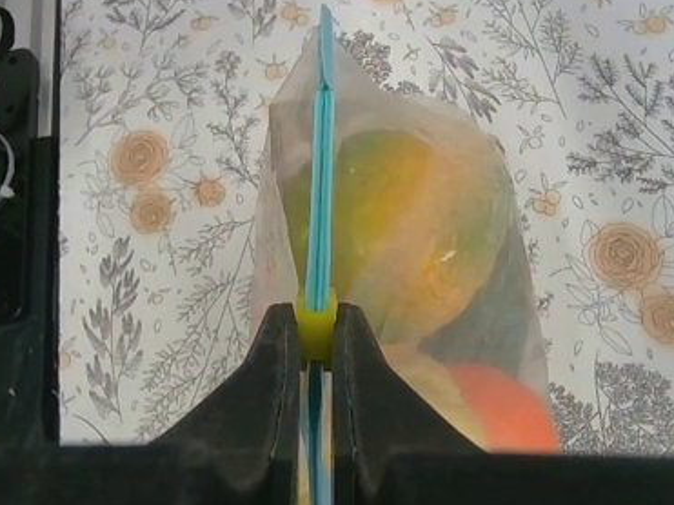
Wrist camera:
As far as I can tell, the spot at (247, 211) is forty-four centimetres from the camera.
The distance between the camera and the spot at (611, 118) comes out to forty-three centimetres.
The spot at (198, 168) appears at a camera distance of forty-six centimetres.
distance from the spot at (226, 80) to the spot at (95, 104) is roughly nine centimetres
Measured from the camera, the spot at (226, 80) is forty-seven centimetres away.
